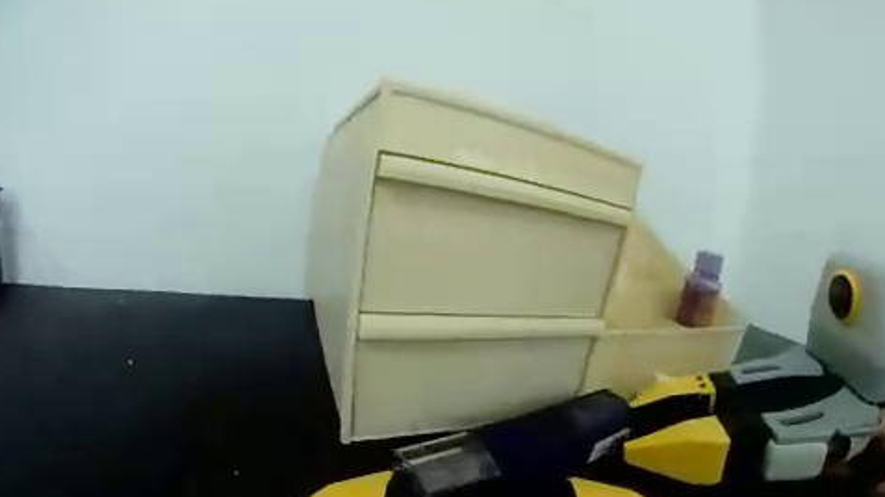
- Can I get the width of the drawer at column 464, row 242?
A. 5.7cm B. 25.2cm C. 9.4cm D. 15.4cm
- A
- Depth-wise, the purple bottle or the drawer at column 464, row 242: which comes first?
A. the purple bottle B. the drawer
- B
